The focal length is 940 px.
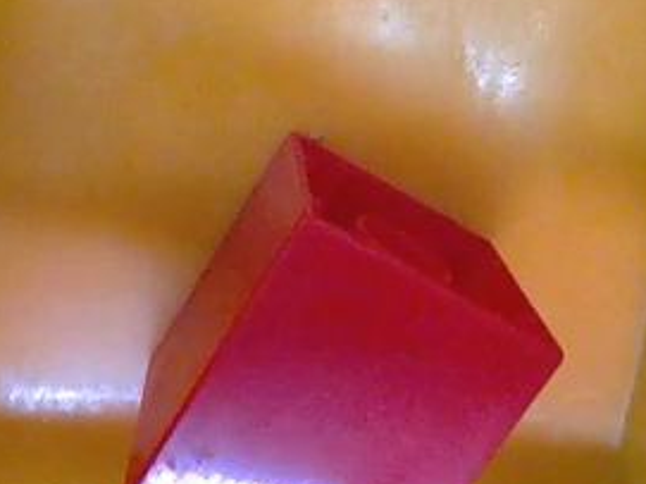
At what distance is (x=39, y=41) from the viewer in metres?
0.114

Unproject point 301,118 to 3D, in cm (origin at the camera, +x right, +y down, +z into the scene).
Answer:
(-0.3, -1.6, 12.0)

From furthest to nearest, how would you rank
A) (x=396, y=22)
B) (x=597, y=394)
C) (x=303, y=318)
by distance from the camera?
(x=597, y=394) → (x=396, y=22) → (x=303, y=318)

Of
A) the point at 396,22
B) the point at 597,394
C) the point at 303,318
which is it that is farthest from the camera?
the point at 597,394

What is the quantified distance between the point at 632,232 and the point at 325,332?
0.182 feet

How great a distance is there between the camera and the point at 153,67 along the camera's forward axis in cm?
11.7

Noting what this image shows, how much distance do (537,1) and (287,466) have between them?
0.211ft

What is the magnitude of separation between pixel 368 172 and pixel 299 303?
32 mm

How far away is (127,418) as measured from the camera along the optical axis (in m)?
0.134

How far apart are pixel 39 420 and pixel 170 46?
0.057 m

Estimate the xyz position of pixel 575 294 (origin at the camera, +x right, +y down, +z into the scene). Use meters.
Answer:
(0.036, 0.007, 0.133)

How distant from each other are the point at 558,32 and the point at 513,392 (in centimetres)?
4.7

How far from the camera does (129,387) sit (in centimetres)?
13.3

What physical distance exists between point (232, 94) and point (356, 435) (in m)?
0.046

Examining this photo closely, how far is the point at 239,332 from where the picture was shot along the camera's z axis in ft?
0.314

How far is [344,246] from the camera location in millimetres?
94

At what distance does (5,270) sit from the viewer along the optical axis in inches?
4.93

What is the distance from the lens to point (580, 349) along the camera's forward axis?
0.136m

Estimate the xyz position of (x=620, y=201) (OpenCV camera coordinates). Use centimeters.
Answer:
(4.1, -0.6, 12.8)

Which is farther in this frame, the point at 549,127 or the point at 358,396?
the point at 549,127

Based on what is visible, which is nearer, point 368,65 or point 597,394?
point 368,65

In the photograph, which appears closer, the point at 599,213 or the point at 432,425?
the point at 432,425

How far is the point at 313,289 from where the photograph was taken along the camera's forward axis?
95 millimetres
